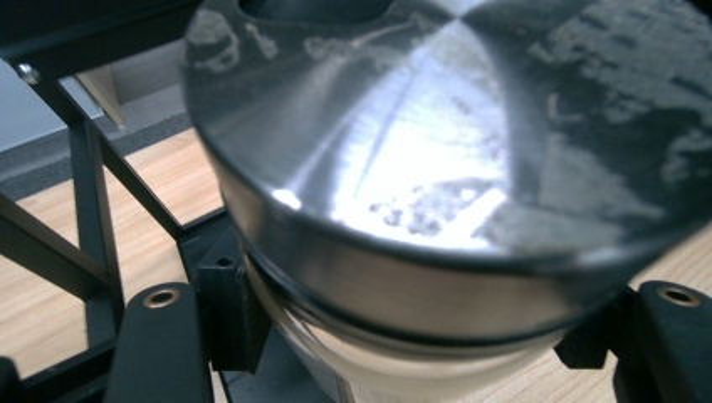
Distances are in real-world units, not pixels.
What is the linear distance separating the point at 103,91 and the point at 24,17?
1.54 meters

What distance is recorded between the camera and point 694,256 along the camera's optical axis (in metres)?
0.28

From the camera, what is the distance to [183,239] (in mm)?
285

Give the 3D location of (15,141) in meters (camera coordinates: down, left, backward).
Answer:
(-0.218, 1.233, -1.311)

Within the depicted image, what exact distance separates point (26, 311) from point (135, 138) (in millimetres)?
1237

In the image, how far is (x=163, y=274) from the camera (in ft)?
0.92

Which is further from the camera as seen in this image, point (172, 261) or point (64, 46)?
point (172, 261)

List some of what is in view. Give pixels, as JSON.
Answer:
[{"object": "jar", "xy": [393, 370]}]

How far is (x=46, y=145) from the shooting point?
4.462 feet

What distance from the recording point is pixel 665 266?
0.899 ft

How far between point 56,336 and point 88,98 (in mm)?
1404

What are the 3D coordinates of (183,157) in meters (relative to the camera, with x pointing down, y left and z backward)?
(-0.046, 0.176, -0.371)

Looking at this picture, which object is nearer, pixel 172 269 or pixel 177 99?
pixel 172 269

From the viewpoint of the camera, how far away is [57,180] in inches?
49.36

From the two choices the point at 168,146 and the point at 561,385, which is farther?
the point at 168,146

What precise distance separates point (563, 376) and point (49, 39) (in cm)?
33.1

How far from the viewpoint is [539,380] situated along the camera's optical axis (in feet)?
0.76

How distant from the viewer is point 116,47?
0.17m
